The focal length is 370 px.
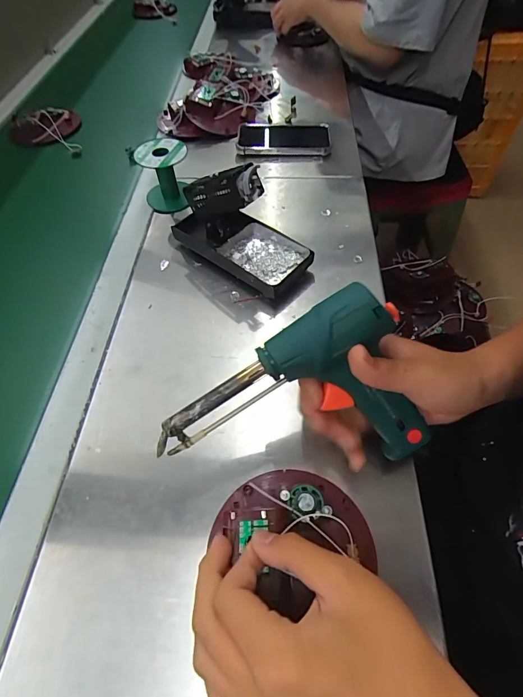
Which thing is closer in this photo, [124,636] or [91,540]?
[124,636]

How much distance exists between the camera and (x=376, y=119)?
0.840 meters

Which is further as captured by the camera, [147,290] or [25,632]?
[147,290]

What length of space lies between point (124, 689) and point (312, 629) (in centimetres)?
14.9

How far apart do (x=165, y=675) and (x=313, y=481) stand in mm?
161

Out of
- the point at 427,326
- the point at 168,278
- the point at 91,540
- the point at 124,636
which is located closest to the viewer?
the point at 124,636

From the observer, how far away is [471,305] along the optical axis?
0.806m

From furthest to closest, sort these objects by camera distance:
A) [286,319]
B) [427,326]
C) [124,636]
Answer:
[427,326]
[286,319]
[124,636]

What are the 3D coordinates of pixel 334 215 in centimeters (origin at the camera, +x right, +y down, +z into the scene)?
(9.8, -17.9, 50.2)

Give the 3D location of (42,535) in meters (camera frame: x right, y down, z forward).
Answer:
(-0.172, 0.147, 0.293)

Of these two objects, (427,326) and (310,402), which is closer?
(310,402)

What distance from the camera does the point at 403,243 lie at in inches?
62.26

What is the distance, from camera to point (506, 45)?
122.6 centimetres

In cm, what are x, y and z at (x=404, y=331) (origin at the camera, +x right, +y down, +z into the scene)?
(30.7, -3.7, 79.7)

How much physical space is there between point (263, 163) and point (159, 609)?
0.587m

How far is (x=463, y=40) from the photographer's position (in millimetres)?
737

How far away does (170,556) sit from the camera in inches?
11.23

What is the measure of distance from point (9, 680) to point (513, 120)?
194.8 centimetres

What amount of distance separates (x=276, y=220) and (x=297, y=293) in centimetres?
12.7

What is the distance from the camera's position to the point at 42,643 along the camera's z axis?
252mm

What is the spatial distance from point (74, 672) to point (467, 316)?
838 mm

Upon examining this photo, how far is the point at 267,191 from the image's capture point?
1.741ft

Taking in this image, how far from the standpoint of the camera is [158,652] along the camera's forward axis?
0.250 metres
